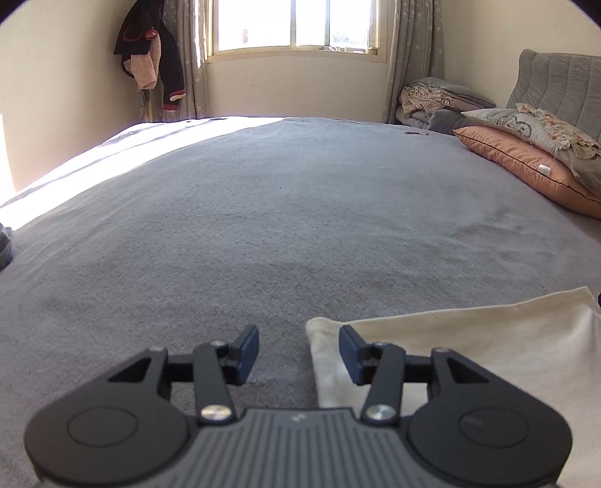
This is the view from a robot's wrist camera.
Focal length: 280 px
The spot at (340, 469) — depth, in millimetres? about 43 mm
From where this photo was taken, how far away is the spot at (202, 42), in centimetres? about 164.5 cm
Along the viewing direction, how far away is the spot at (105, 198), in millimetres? about 440 mm
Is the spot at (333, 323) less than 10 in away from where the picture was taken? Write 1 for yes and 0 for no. 1
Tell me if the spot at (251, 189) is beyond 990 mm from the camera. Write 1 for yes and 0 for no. 0
